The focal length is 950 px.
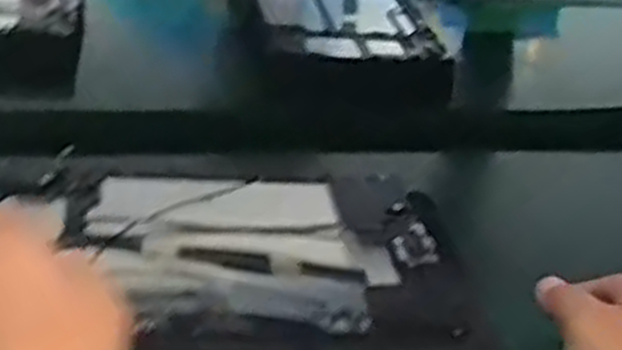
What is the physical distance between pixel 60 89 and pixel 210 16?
1.695ft

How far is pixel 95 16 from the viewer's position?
4.005 ft

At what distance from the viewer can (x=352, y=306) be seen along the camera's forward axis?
45.2cm

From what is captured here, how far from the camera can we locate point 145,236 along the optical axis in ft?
1.57

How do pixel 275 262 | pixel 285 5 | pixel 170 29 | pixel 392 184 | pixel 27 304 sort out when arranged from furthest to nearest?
pixel 170 29, pixel 285 5, pixel 392 184, pixel 275 262, pixel 27 304

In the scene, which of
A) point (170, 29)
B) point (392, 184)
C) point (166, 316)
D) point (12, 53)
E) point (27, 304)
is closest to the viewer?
point (27, 304)

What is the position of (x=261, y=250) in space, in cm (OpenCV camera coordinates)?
(-2.5, 3.9, 48.4)

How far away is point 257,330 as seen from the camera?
1.404 ft

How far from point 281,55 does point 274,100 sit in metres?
0.04

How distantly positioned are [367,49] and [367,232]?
0.920 feet

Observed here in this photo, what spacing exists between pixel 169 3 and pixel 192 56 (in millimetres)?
74

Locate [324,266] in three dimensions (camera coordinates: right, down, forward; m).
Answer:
(0.007, 0.046, 0.480)

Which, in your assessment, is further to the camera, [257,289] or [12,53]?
[12,53]

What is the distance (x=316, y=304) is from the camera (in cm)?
45.0

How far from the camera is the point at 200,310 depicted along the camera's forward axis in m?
0.43

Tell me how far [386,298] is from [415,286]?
0.053 feet

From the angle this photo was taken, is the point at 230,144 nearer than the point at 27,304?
No

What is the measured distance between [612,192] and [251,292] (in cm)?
34.9

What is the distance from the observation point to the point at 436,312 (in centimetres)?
45.4

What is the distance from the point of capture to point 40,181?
519mm

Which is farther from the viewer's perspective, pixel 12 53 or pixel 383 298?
pixel 12 53

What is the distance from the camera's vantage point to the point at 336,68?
74.3cm

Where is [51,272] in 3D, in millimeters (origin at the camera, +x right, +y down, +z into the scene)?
(-79, 30, 288)
